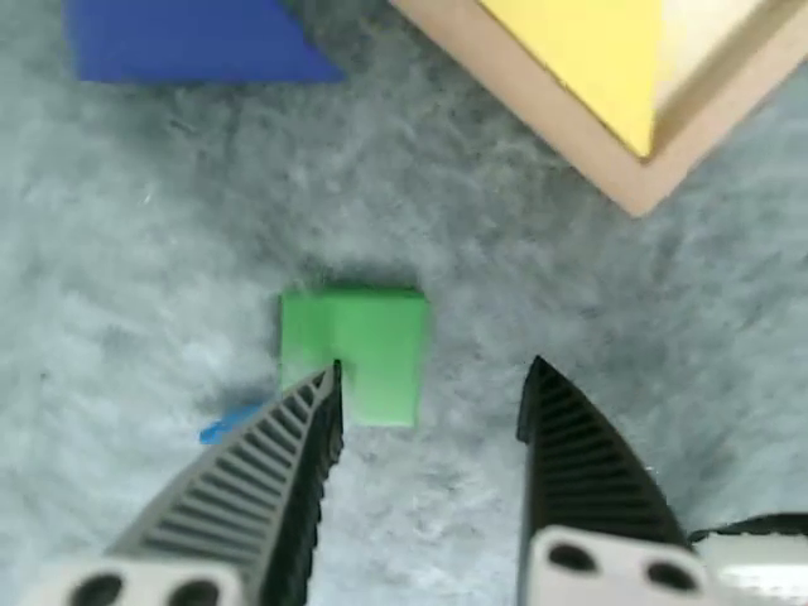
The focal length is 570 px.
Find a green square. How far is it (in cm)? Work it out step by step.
Pixel: (355, 355)
Endpoints: (280, 354), (421, 358)
Span in pixels = √((421 - 280)² + (358 - 354)²) = 141 px
Physical span ≈ 3.7 cm
Distance = focal length × physical span / span in pixels = 570 × 3.7 / 141 = 15.0 cm
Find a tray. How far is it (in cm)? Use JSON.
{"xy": [631, 177], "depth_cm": 13.4}
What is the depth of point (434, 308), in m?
0.156
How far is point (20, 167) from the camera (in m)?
0.121
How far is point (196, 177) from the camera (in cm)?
12.9
